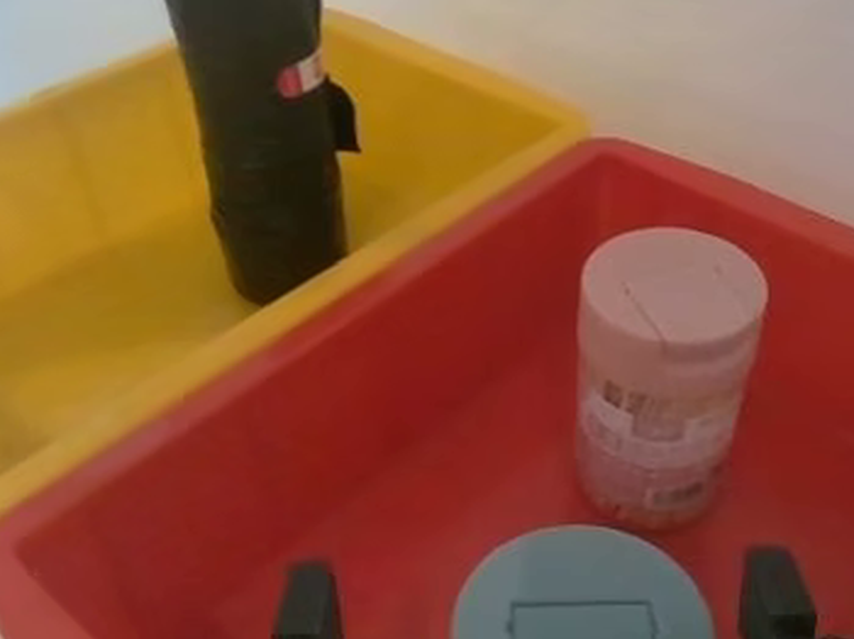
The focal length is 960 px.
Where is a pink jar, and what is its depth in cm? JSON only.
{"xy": [674, 301], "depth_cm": 24.6}
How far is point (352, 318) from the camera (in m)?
0.26
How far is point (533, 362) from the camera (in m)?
0.34
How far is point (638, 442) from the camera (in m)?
0.26
